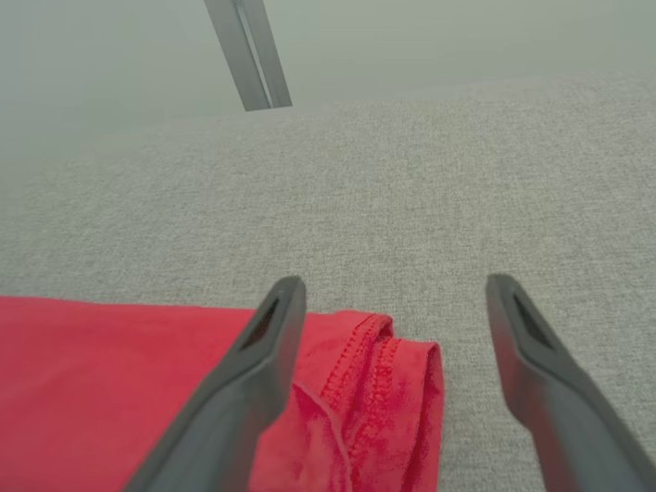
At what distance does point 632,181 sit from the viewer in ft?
0.737

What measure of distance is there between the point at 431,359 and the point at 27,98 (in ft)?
2.793

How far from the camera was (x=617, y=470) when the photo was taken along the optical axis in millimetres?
58

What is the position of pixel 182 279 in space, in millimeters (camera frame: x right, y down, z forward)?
(-71, 17, 236)

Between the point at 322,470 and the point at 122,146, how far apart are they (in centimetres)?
34.1

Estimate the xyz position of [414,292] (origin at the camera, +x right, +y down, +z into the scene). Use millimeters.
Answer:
(38, 20, 198)

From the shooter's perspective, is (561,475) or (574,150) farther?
(574,150)

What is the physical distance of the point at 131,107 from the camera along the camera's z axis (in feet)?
2.503

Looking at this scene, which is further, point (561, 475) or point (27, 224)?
point (27, 224)

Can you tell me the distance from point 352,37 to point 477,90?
340 millimetres

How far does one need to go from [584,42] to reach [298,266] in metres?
0.595

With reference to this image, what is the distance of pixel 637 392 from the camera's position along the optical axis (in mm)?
146

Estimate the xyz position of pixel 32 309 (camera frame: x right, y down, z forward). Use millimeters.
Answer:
(-134, 29, 220)

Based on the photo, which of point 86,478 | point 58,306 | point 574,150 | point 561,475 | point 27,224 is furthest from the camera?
point 27,224

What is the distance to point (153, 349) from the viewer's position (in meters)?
0.186

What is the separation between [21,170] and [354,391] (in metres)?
0.372

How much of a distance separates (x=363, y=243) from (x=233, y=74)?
1.847ft

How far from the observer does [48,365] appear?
0.191 metres

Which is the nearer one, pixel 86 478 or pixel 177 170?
pixel 86 478

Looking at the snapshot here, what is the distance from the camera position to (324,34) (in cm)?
64.5

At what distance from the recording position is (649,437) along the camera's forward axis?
0.441ft

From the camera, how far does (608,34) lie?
584mm

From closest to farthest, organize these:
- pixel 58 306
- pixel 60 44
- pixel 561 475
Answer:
1. pixel 561 475
2. pixel 58 306
3. pixel 60 44
